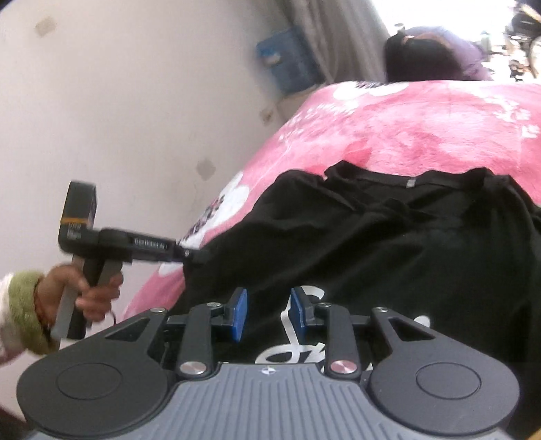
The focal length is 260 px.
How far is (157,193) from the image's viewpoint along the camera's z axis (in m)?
1.056

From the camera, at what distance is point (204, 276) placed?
0.276 meters

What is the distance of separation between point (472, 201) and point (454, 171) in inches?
2.32

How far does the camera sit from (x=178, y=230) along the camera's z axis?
1.153 m

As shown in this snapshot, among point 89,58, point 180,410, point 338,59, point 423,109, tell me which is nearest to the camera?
point 180,410

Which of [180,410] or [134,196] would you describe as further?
[134,196]

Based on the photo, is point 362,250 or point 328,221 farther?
point 328,221

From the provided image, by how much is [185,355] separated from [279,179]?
11.28 inches

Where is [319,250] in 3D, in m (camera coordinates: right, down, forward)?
(0.045, 0.028, 0.234)

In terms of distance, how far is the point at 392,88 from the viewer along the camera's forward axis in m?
0.445

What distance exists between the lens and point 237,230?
11.54 inches

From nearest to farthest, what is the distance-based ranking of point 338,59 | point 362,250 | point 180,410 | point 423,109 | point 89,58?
point 180,410 < point 362,250 < point 423,109 < point 89,58 < point 338,59

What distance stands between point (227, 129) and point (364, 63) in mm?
858

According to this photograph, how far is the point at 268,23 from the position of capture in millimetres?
1258

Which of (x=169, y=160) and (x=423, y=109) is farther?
(x=169, y=160)

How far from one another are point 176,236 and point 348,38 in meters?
1.406

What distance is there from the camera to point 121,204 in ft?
3.125

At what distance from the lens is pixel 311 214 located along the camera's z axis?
0.271 metres

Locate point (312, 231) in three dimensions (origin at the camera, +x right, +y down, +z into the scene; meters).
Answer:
(0.041, 0.011, 0.252)

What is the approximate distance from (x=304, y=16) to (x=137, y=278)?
1593 mm

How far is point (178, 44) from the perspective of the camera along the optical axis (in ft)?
3.190

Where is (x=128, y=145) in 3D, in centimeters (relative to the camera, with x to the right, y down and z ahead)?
(-59.4, -32.1, 93.3)

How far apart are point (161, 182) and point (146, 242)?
2.991 ft
